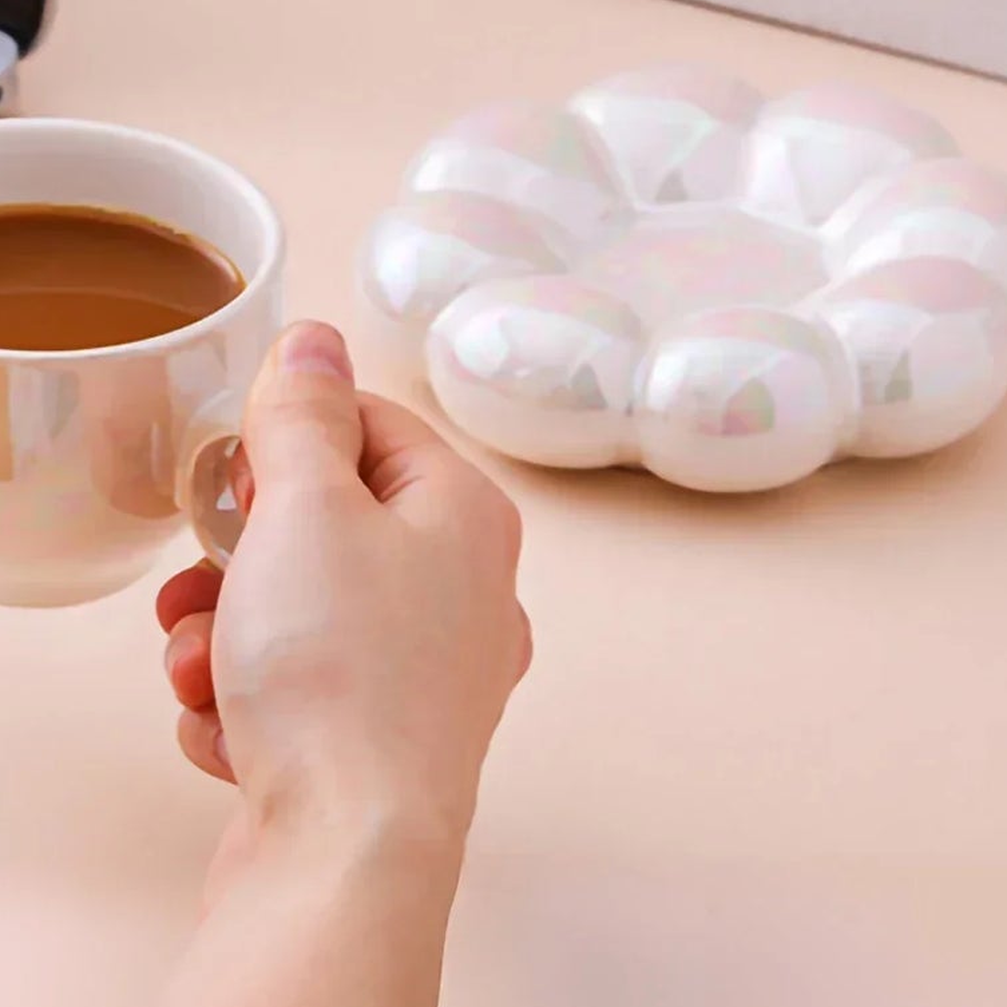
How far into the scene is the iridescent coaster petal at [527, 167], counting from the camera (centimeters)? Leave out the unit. 78.1
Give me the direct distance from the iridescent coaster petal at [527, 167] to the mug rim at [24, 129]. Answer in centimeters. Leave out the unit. 12.4
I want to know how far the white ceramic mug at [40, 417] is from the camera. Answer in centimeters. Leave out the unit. 65.0
